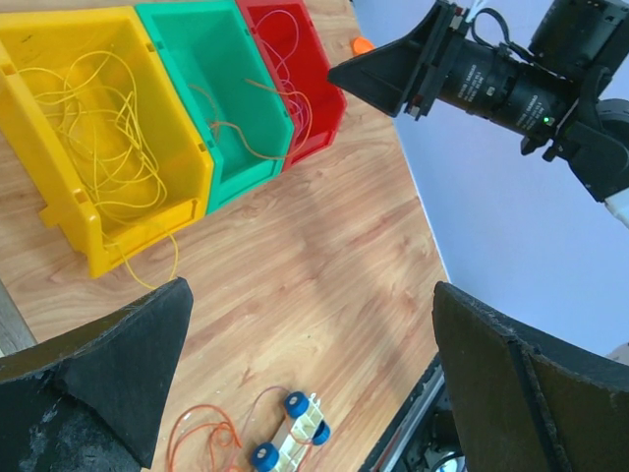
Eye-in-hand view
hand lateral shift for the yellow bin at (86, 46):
181 mm to the left.
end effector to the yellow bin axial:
252 mm.
